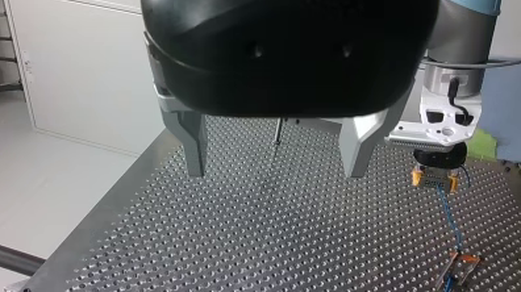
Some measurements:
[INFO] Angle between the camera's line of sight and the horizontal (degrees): 33
